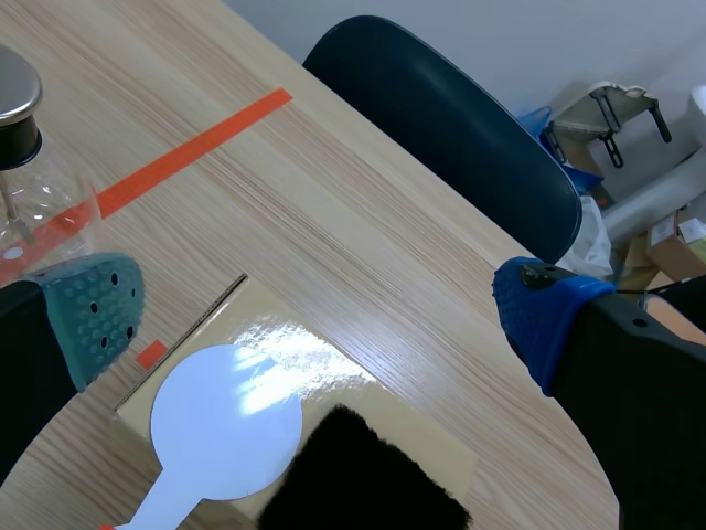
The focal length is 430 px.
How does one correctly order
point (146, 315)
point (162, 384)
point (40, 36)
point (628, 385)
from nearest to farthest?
point (628, 385), point (162, 384), point (146, 315), point (40, 36)

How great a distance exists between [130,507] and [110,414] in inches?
2.25

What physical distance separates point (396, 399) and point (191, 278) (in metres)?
0.195

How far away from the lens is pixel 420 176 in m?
0.544

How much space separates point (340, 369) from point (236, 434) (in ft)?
0.213

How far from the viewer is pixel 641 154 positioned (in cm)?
202.9

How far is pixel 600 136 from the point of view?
1.923 meters

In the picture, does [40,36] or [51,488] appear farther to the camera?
[40,36]

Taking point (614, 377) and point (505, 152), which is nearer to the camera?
point (614, 377)

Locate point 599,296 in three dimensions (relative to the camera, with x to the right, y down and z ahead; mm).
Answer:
(48, 7, 86)

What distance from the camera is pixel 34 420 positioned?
0.080 m

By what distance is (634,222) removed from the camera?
1.858 m

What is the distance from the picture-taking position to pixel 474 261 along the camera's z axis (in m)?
0.502

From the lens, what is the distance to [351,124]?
54.0cm

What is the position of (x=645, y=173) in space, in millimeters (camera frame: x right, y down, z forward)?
(1363, -422, 2031)

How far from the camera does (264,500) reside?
192 mm

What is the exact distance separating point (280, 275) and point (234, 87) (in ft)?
0.798

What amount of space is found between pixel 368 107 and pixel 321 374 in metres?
0.441

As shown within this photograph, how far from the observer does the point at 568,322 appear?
8.9cm

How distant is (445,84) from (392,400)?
0.465 metres

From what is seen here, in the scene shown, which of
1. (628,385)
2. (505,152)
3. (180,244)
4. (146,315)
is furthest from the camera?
(505,152)

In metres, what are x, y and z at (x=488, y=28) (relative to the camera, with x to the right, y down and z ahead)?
(0.409, -0.747, 1.363)

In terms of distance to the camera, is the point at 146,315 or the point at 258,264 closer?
the point at 146,315
